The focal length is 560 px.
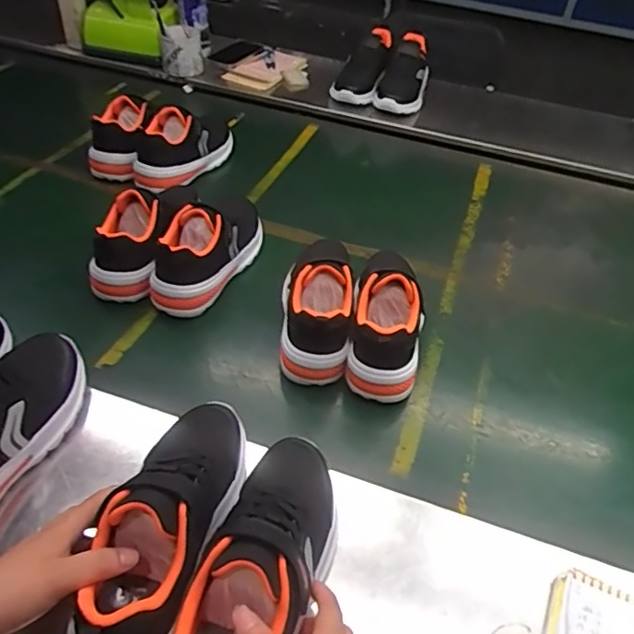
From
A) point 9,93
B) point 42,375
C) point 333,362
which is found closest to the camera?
point 42,375

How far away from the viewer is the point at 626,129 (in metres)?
1.144

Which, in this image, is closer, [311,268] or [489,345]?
[311,268]

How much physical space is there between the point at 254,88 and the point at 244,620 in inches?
39.88

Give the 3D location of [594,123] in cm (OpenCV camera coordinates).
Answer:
(57.9, -40.2, 115.7)

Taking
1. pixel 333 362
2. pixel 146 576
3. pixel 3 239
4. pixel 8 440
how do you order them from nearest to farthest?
pixel 146 576, pixel 8 440, pixel 333 362, pixel 3 239

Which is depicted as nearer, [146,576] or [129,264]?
[146,576]

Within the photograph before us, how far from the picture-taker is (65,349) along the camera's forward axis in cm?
55.2

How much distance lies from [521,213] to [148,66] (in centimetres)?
77.5

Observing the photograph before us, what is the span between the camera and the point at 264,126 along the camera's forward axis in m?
1.065

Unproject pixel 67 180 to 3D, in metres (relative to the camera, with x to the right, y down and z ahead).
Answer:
(-0.393, -0.216, 0.875)

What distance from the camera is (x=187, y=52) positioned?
1087 millimetres

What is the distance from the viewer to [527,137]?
1.118 meters

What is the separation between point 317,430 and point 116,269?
31.2cm

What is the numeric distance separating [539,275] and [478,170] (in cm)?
29.8

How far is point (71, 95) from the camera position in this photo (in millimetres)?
1033

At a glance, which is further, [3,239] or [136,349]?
[3,239]

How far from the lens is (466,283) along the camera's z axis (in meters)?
0.799

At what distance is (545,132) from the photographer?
113.4cm

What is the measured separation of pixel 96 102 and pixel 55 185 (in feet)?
0.799

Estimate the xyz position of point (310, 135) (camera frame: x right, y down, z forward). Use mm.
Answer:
(-13, -353, 1078)

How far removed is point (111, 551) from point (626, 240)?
0.883m

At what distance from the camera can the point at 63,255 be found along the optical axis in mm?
738
